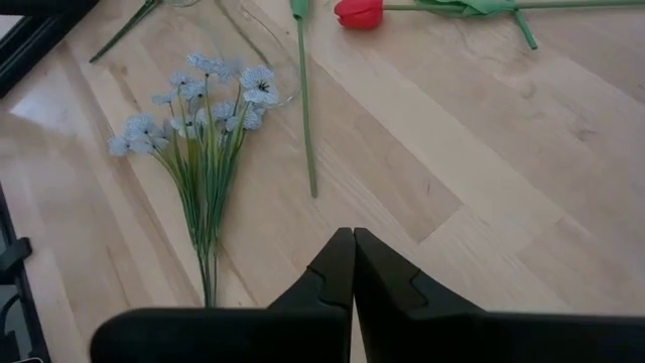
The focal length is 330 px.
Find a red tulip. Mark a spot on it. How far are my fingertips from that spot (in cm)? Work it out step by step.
Where the fingertips would meet: pixel (355, 239), depth ≈ 10.9 cm
Red tulip: pixel (353, 19), depth ≈ 31.3 cm
Ahead = object depth − fingertip depth = 31.3 − 10.9 = 20.4 cm
Right of the fingertips ≈ 1.7 cm
Down from the fingertips ≈ -17.6 cm
Total distance = √(ahead² + right² + down²) = √(20.4² + 1.7² + (-17.6)²) = 27.0 cm
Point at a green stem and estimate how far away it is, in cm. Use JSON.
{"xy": [298, 19], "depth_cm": 35.5}
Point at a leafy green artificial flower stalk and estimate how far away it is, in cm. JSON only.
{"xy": [196, 144], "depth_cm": 34.6}
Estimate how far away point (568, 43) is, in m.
0.266
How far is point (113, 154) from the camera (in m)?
0.391
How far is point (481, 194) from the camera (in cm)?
25.8
